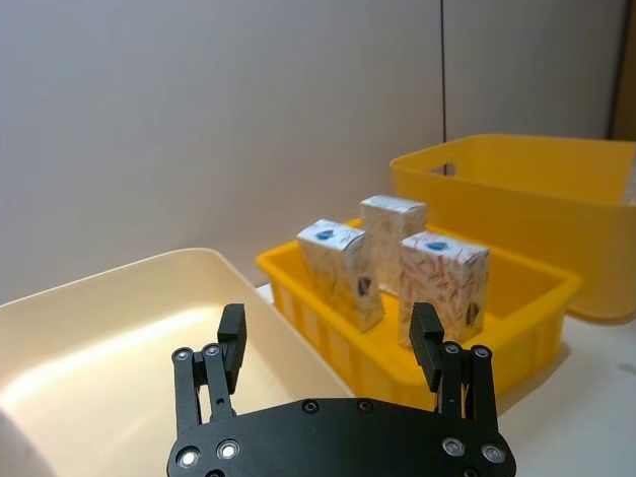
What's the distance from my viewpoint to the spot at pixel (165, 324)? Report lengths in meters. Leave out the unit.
0.44

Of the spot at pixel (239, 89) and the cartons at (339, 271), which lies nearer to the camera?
cartons at (339, 271)

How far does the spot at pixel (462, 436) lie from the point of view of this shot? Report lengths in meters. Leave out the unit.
0.12

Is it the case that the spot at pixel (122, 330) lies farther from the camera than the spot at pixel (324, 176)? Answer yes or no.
no

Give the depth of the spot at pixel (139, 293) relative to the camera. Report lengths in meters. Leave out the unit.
0.43

